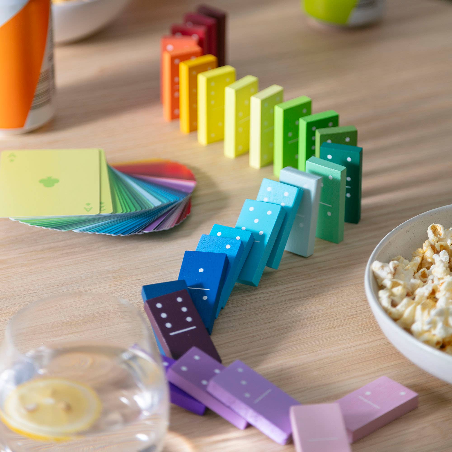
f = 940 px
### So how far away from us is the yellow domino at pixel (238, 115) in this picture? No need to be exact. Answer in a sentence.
The distance between the lens and the yellow domino at pixel (238, 115) is 24 in.

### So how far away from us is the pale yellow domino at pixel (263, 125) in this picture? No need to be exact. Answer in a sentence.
The distance between the lens and the pale yellow domino at pixel (263, 125) is 23 in.

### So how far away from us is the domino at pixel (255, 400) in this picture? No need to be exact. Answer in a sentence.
The distance between the lens and the domino at pixel (255, 400) is 16 in.

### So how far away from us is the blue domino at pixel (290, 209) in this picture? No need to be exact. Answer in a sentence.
The distance between the lens and the blue domino at pixel (290, 209) is 20 in.

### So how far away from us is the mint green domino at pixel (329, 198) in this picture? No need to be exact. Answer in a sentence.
The distance between the lens and the mint green domino at pixel (329, 198) is 21 in.

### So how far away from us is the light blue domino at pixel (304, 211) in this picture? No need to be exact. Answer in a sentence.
The distance between the lens and the light blue domino at pixel (304, 211) is 20 in.

